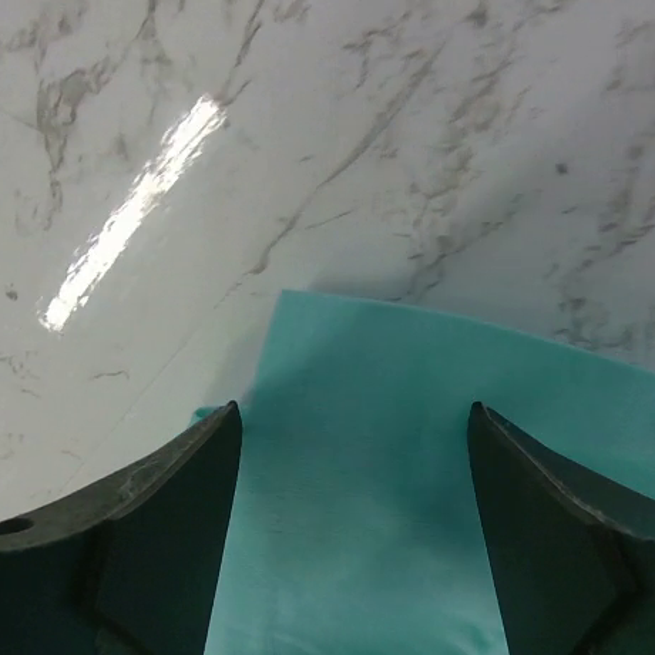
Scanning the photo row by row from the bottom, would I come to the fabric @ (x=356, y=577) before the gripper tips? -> yes
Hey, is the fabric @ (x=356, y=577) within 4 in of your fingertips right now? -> yes
